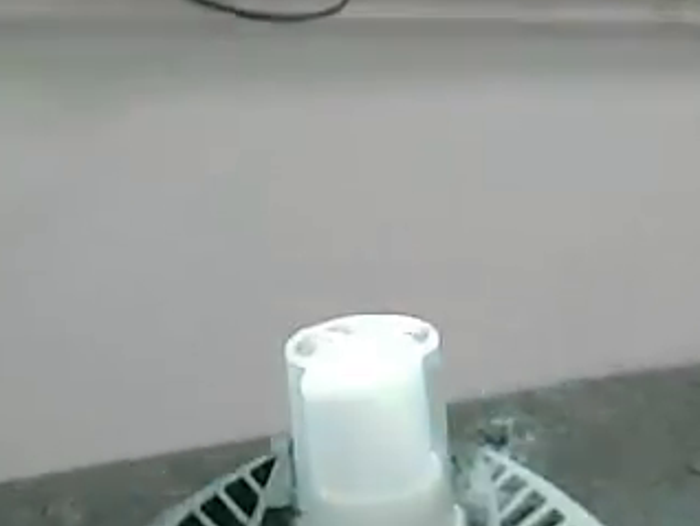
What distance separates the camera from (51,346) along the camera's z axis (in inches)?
17.78

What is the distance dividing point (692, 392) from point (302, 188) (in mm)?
311

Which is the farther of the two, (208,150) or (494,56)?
(494,56)

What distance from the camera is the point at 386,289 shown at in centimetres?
51.6

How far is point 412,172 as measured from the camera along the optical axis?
486 mm

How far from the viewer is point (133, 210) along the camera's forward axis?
1.430ft

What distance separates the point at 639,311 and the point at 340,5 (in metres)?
0.31

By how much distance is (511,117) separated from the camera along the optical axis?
1.622ft

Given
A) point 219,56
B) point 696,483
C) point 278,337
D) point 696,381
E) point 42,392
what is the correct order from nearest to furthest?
point 219,56 → point 42,392 → point 278,337 → point 696,483 → point 696,381

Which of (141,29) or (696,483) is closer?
(141,29)

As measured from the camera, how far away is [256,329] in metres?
0.49

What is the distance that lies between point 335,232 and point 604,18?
6.19 inches

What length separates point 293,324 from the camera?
0.50 m

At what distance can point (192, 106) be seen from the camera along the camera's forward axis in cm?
42.4

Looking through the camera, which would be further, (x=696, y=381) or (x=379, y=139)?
(x=696, y=381)

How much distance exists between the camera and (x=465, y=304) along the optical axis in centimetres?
54.4

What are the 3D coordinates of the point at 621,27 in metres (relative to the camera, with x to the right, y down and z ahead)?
(0.128, -0.110, 0.479)

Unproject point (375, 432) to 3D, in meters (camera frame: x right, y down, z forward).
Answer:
(0.003, 0.020, 0.116)

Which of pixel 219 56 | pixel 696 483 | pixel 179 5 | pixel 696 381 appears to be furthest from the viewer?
pixel 696 381

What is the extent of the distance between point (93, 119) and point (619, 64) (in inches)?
10.26

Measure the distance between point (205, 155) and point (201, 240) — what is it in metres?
0.04

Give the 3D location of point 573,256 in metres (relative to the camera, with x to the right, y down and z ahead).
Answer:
(0.125, -0.004, 0.560)

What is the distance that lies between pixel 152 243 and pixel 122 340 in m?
0.05
